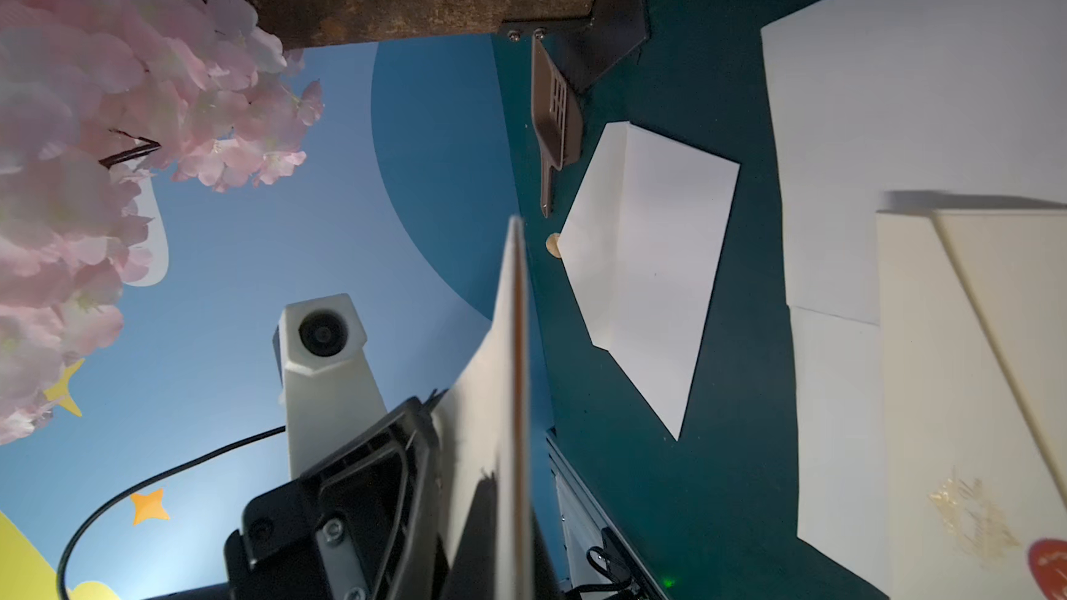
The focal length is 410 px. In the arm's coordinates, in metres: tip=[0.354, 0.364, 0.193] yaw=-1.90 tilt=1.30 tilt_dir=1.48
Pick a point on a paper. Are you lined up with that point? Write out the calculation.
Paper: at (649, 212)
Spot straight below the gripper: (1032, 335)
Offset right in the image ≈ -0.187 m
Offset up in the image ≈ -0.068 m (as if seen from straight overhead; perspective puts the point's pixel above the landing spot)
Image right, in the arm's axes = (cos(yaw), sin(yaw)) = (cos(-1.90), sin(-1.90)) = (-0.323, -0.946)
Image up, in the arm's axes = (-sin(yaw), cos(yaw)) = (0.946, -0.323)
Move = offset right × image right + offset up × image up = -0.187 × (-0.323, -0.946) + (-0.068) × (0.946, -0.323) = (-0.004, 0.199) m
Goal = tip + move = (0.354, 0.364) + (-0.004, 0.199) = (0.350, 0.563) m
Length of the move = √((-0.004)² + 0.199²) = 0.199 m
Lined up (within 0.02 m)? 0.199 ≥ 0.02, so no
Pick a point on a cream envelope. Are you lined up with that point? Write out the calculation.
Cream envelope: at (980, 273)
Spot straight below the gripper: (1032, 335)
Offset right in the image ≈ -0.019 m
Offset up in the image ≈ 0.009 m
Image right, in the arm's axes = (cos(yaw), sin(yaw)) = (cos(-1.90), sin(-1.90)) = (-0.323, -0.946)
Image up, in the arm's axes = (-sin(yaw), cos(yaw)) = (0.946, -0.323)
Move = offset right × image right + offset up × image up = -0.019 × (-0.323, -0.946) + 0.009 × (0.946, -0.323) = (0.015, 0.015) m
Goal = tip + move = (0.354, 0.364) + (0.015, 0.015) = (0.369, 0.379) m
Length of the move = √(0.015² + 0.015²) = 0.021 m
Lined up (within 0.02 m)? 0.021 ≥ 0.02, so no
